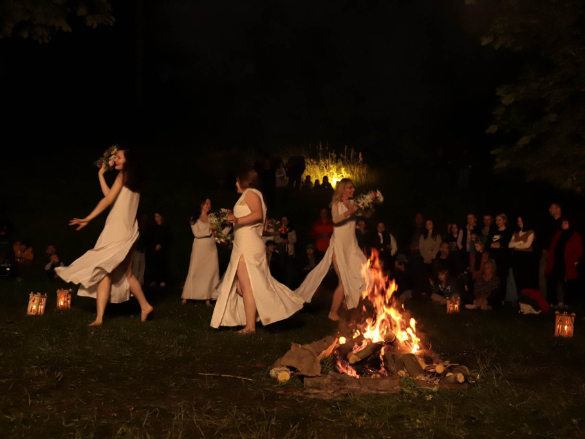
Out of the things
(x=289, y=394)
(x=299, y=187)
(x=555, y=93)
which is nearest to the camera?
(x=289, y=394)

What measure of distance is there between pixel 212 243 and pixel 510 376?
23.6 feet

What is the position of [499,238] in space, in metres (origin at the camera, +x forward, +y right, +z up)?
(14.57, 4.02, -0.37)

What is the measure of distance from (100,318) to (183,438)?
4.93m

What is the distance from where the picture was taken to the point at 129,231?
10165 mm

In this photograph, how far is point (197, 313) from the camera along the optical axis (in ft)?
39.0

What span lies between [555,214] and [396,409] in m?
8.81

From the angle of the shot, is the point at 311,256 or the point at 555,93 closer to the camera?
the point at 555,93

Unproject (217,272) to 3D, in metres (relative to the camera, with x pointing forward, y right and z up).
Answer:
(13.57, -1.35, -0.96)

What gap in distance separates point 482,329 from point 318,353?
3944mm

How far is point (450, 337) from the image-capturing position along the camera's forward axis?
10178 mm

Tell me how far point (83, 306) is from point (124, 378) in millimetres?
5076

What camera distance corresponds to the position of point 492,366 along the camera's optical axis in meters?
8.08

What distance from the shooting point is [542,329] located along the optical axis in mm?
11019

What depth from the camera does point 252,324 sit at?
32.0 ft

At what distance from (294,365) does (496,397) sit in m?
1.90

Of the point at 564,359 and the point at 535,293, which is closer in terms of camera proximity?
the point at 564,359

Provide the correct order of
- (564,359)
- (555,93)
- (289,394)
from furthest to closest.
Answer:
(555,93)
(564,359)
(289,394)

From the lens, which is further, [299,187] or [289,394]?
[299,187]

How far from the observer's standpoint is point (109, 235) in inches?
398

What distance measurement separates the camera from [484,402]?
21.4ft

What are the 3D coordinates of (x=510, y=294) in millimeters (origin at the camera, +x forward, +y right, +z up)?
(14567, 4223, -1456)

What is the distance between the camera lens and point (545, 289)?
48.0ft
